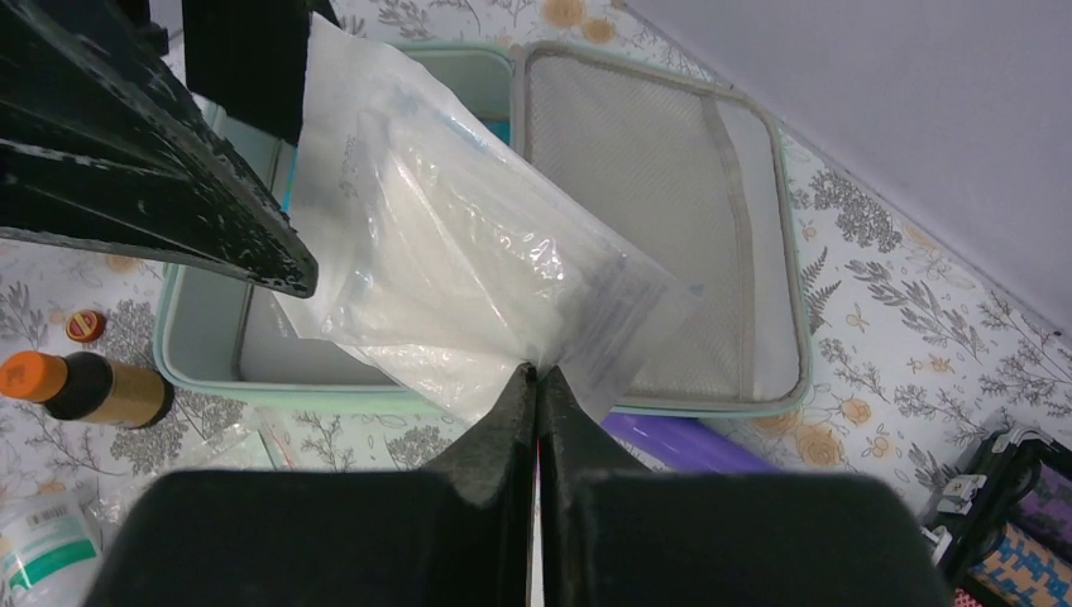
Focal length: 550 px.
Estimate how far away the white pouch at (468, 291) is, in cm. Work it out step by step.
Physical size ≈ 10.2 cm
Edge pixels: (299, 149), (609, 409)
Apparent size = sqrt((609 - 299)^2 + (409 - 149)^2) = 405 px
Depth = focal length * physical size / apparent size = 550 * 10.2 / 405 = 13.9 cm
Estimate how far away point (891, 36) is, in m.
0.336
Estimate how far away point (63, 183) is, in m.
0.120
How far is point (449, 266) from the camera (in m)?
0.132
